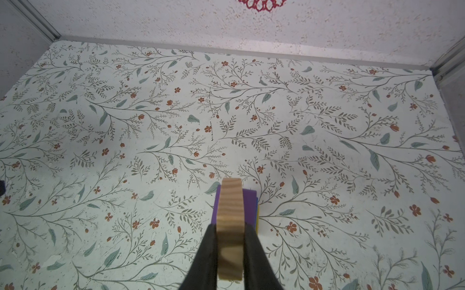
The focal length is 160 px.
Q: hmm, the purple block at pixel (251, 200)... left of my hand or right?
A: right
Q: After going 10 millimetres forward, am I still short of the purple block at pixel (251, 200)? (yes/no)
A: Yes.
